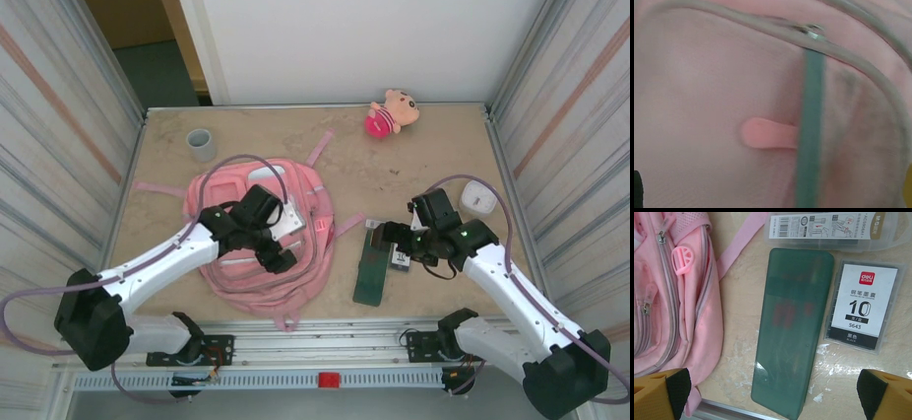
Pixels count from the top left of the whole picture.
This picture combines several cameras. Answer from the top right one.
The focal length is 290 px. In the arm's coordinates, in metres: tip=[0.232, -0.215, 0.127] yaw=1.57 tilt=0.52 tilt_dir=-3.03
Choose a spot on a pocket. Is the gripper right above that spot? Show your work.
Pocket: at (704, 83)
Where the gripper would land: (774, 151)
Offset right in the image ≈ -0.034 m
Offset up in the image ≈ 0.033 m
Image right, in the arm's axes = (cos(yaw), sin(yaw)) = (cos(1.57), sin(1.57)) = (0.001, 1.000)
Image up, in the arm's axes = (-sin(yaw), cos(yaw)) = (-1.000, 0.001)
Move = offset right × image right + offset up × image up = -0.034 × (0.001, 1.000) + 0.033 × (-1.000, 0.001) = (-0.033, -0.034) m
Goal = tip + move = (0.232, -0.215) + (-0.033, -0.034) = (0.199, -0.249) m
Distance to move = √((-0.033)² + (-0.034)²) = 0.047 m
Lined up (within 0.02 m)? 0.047 ≥ 0.02, so no
